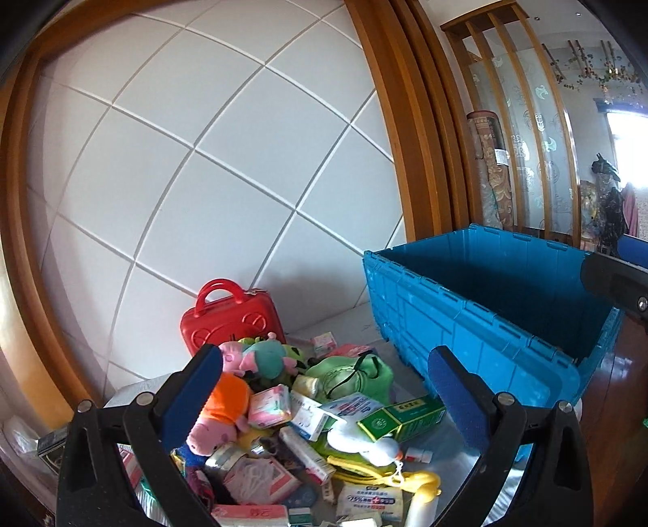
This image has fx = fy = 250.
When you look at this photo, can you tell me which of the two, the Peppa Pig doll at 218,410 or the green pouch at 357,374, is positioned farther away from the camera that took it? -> The green pouch.
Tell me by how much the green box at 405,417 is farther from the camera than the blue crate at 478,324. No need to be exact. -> 0.09 meters.
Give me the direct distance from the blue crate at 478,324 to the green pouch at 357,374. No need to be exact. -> 0.30 meters.
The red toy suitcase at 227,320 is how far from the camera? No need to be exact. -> 0.65 meters.
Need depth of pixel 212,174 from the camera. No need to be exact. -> 0.71 meters.
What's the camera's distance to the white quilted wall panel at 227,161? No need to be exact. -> 0.72 meters.
